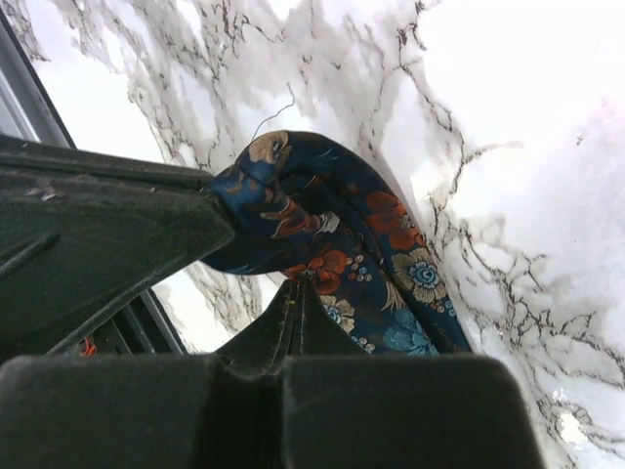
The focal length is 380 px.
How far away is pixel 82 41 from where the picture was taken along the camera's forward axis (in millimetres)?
221

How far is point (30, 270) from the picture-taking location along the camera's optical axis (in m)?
0.079

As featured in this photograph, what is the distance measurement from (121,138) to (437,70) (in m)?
0.185

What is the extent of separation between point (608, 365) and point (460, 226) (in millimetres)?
68

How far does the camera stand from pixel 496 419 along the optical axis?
3.0cm

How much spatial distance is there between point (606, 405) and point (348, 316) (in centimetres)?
9.5

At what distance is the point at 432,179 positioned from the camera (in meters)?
0.141

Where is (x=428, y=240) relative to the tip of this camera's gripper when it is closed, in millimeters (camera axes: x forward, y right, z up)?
(0, 50, 18)

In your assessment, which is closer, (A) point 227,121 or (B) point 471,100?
(B) point 471,100

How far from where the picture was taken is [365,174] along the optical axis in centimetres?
13.0

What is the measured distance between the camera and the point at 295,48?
154 mm

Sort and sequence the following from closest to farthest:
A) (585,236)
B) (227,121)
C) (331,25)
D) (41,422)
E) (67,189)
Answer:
(41,422) < (67,189) < (585,236) < (331,25) < (227,121)

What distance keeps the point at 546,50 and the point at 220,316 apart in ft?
0.649

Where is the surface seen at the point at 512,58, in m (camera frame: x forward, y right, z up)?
(0.118, 0.061, 0.055)

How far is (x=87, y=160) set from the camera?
0.080 m

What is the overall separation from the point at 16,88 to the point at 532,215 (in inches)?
13.58

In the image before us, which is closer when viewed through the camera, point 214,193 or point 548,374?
point 214,193

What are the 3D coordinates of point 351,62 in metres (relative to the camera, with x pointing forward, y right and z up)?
(0.144, 0.014, 0.066)

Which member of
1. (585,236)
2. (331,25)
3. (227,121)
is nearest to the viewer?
(585,236)

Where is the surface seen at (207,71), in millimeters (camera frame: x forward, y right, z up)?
(180, -51, 78)

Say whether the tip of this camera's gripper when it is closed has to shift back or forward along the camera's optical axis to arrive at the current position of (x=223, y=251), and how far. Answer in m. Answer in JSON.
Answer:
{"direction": "back", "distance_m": 0.051}

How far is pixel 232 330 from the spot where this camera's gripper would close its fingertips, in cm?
9.4

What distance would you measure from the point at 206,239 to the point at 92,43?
19.8 cm

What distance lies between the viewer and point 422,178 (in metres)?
0.143

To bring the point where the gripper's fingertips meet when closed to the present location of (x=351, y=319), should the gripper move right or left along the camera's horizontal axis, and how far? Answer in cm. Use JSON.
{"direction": "right", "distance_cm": 2.0}

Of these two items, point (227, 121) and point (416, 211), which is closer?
point (416, 211)

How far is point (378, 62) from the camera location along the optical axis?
0.139 m
